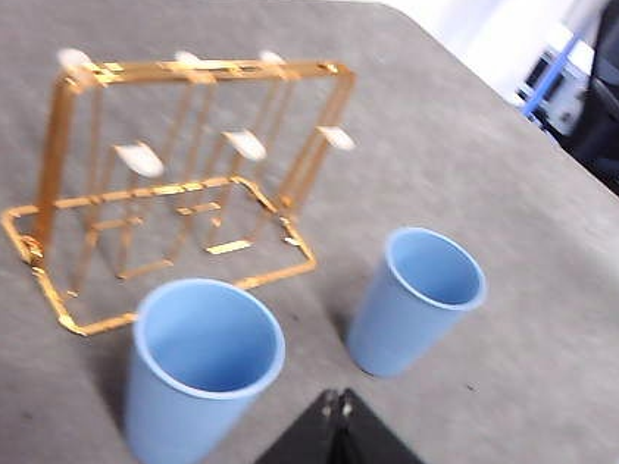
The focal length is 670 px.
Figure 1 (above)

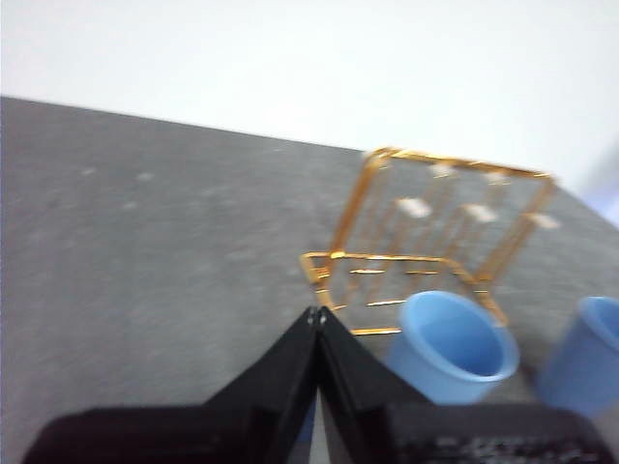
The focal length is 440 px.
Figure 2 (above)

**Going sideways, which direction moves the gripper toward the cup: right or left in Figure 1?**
Left.

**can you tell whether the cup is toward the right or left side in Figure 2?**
Right.

